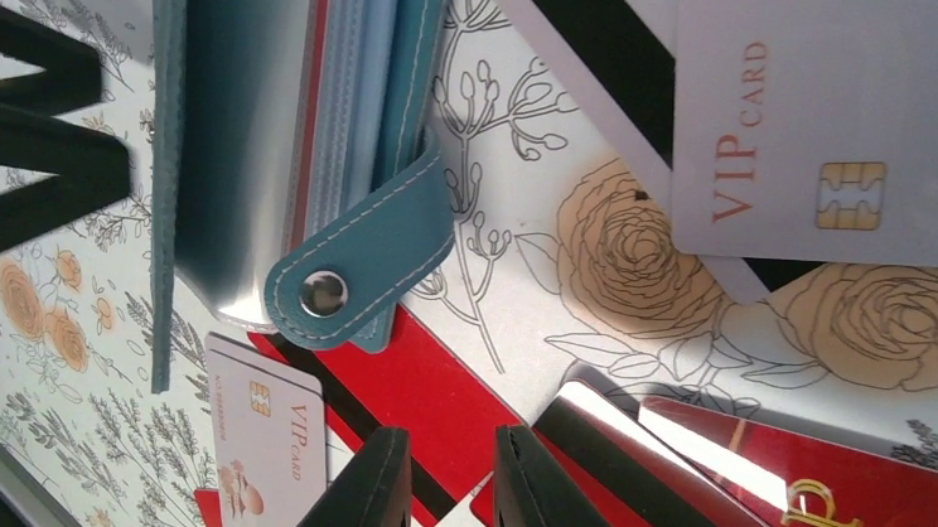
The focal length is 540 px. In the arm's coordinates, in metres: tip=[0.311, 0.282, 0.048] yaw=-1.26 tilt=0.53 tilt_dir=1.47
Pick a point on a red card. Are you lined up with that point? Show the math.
Red card: at (875, 508)
Going straight down, the gripper lands at: (539, 370)
Offset right in the picture ≈ 0.065 m
Offset up in the picture ≈ -0.013 m
Picture right, in the arm's axes = (cos(yaw), sin(yaw)) = (cos(-1.26), sin(-1.26)) = (0.306, -0.952)
Picture up, in the arm's axes = (-sin(yaw), cos(yaw)) = (0.952, 0.306)
Move = offset right · picture right + offset up · picture up = 0.065 · (0.306, -0.952) + (-0.013) · (0.952, 0.306) = (0.008, -0.066) m
Goal = tip + move = (0.311, 0.282) + (0.008, -0.066) = (0.319, 0.216) m
Length of the move = √(0.008² + (-0.066)²) = 0.066 m
Lined up (within 0.02 m)? 0.066 ≥ 0.02, so no
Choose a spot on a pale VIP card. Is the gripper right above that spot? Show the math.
Pale VIP card: at (826, 140)
Going straight down, the gripper lands at: (539, 370)
Offset right in the picture ≈ 0.051 m
Offset up in the picture ≈ 0.053 m
Picture right, in the arm's axes = (cos(yaw), sin(yaw)) = (cos(-1.26), sin(-1.26)) = (0.306, -0.952)
Picture up, in the arm's axes = (-sin(yaw), cos(yaw)) = (0.952, 0.306)
Move = offset right · picture right + offset up · picture up = 0.051 · (0.306, -0.952) + 0.053 · (0.952, 0.306) = (0.066, -0.032) m
Goal = tip + move = (0.311, 0.282) + (0.066, -0.032) = (0.377, 0.250) m
Length of the move = √(0.066² + (-0.032)²) = 0.073 m
Lined up (within 0.02 m)? 0.073 ≥ 0.02, so no
